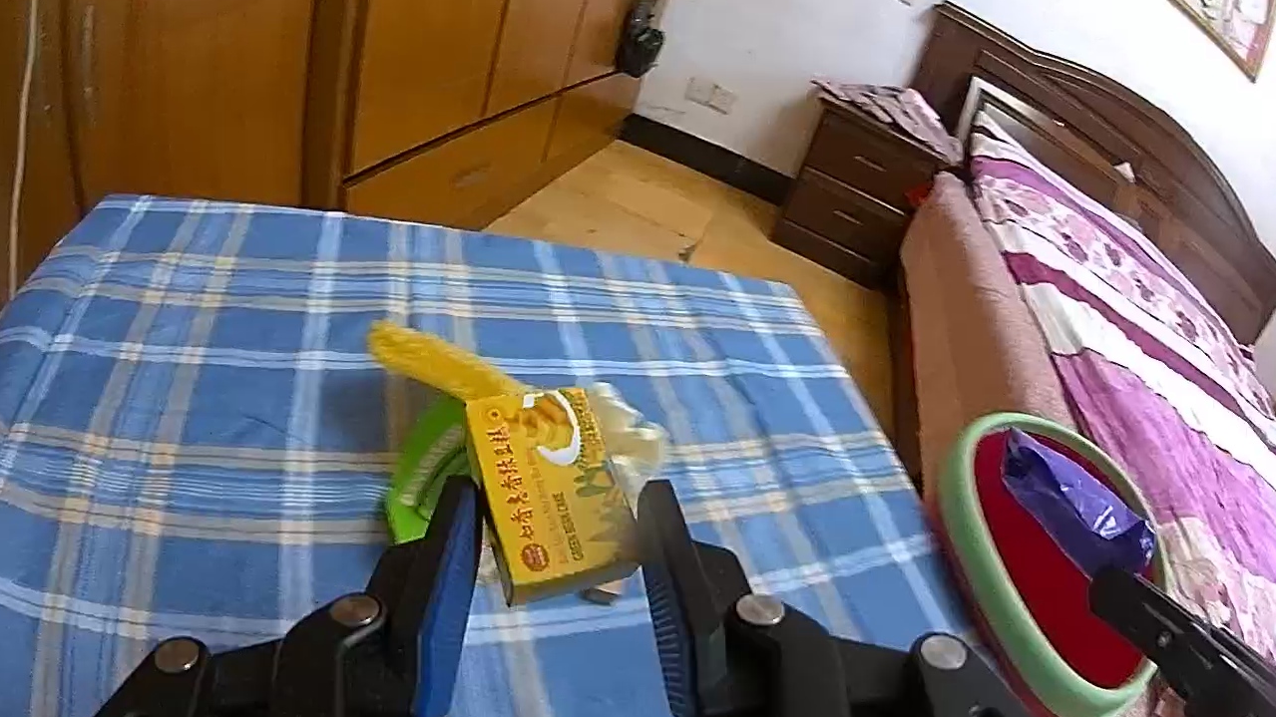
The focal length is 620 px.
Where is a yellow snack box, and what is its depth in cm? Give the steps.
Location: (560, 513)
Opposite edges: (488, 503), (613, 475)
Size in the image = sqrt((613 - 488)^2 + (503 - 475)^2) = 128 px
Actual size ≈ 2.5 cm
Depth = focal length * actual size / size in the image = 620 * 2.5 / 128 = 12.1 cm
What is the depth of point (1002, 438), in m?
0.375
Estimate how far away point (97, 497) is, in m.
0.203
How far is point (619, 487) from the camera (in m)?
0.116
